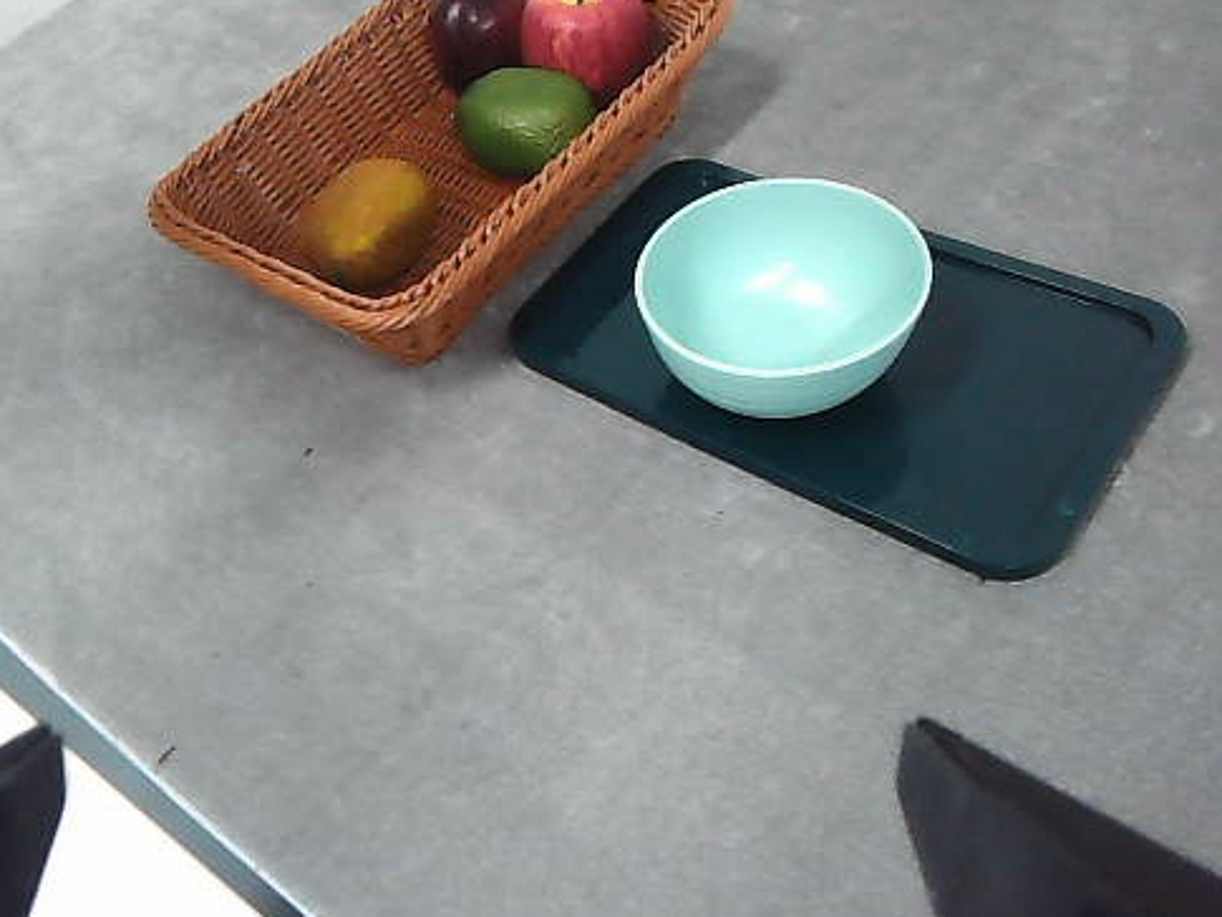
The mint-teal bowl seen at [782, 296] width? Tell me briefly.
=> Probably around 12.2cm.
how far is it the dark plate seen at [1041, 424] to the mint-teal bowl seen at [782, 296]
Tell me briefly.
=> Around 12.6cm.
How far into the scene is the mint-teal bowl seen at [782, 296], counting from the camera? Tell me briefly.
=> 53.2cm or so.
